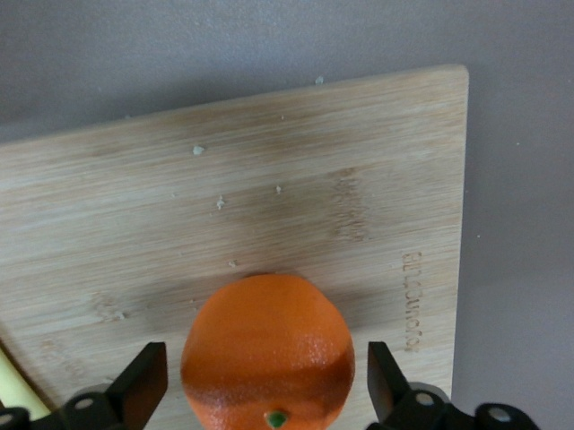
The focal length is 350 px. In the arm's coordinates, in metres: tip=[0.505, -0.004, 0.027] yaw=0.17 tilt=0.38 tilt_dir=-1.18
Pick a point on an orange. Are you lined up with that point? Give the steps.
Orange: pixel (267, 350)
Going straight down, the gripper lands at: (266, 323)
Gap right in the picture ~ 0.001 m
Gap up in the picture ~ 0.029 m, after correcting for the viewing angle (in raw pixels, the point is below the landing spot)
Picture right, in the arm's axes = (cos(yaw), sin(yaw)) = (cos(0.17), sin(0.17)) = (0.986, 0.169)
Picture up, in the arm's axes = (-sin(yaw), cos(yaw)) = (-0.169, 0.986)
Move = gap right * picture right + gap up * picture up = 0.001 * (0.986, 0.169) + 0.029 * (-0.169, 0.986) = (-0.004, 0.029) m
Goal = tip + move = (0.505, -0.004) + (-0.004, 0.029) = (0.501, 0.025) m
Distance to move = sqrt((-0.004)**2 + 0.029**2) = 0.029 m
Lined up (within 0.02 m)? 0.029 >= 0.02, so no
